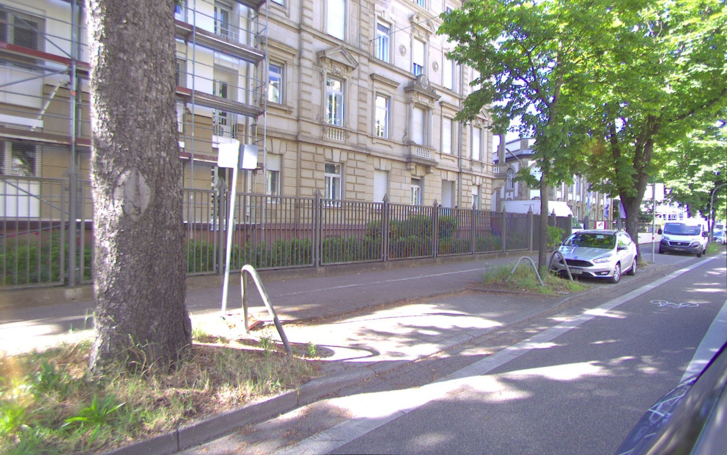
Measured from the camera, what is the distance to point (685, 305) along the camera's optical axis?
7543 millimetres

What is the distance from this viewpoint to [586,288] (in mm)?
8943

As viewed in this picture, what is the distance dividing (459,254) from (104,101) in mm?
12725

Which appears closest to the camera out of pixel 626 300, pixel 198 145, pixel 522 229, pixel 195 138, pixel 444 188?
pixel 626 300

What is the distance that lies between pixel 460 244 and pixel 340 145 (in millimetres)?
6961

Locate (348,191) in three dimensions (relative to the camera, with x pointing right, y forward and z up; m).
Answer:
(-0.49, 17.91, 1.46)

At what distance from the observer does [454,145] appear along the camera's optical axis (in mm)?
24107

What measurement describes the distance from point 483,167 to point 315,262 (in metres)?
18.3

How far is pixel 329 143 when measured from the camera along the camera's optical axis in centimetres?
1697

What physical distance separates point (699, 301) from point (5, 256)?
12.9 metres

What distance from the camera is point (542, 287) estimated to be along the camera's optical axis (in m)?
8.68

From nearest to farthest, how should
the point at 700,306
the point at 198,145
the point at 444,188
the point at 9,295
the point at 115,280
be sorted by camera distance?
the point at 115,280
the point at 9,295
the point at 700,306
the point at 198,145
the point at 444,188

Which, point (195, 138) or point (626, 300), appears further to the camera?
point (195, 138)

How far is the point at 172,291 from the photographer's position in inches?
277

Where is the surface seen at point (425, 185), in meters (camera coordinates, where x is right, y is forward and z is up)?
(3.92, 22.16, 2.10)

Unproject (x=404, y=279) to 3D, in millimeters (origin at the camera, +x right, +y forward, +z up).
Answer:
(1145, 9360, -1350)

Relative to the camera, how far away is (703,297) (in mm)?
8279

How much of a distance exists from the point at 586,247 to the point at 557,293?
4004 mm

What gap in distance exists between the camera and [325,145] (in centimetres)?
1697

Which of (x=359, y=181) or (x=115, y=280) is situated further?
(x=359, y=181)

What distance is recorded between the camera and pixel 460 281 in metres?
9.42

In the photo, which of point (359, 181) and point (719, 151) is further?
point (719, 151)

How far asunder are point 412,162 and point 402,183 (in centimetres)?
123
